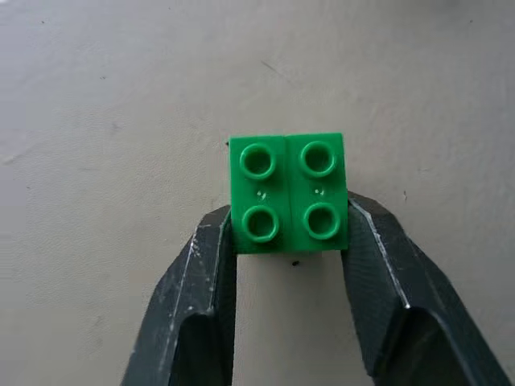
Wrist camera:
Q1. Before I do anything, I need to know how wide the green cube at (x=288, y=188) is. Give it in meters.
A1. 0.033 m.

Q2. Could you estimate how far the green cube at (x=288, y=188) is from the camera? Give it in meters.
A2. 0.092 m.

